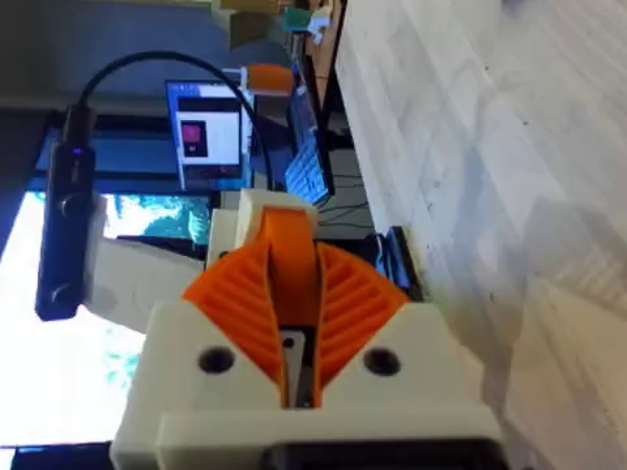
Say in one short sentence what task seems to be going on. The gripper is held near a light wooden surface, but no clear task can be made out.
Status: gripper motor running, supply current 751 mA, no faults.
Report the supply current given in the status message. 751 mA
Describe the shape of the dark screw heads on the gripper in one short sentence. The dark screw heads are round.
If I'm looking through this camera, how far away is the screen at (205, 131)? A rough figure will do. 2.4 m
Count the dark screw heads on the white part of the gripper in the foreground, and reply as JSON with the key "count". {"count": 2}
Please estimate how far the screen at (205, 131) lies from the spot at (481, 157). A rough figure will do. 2.2 m
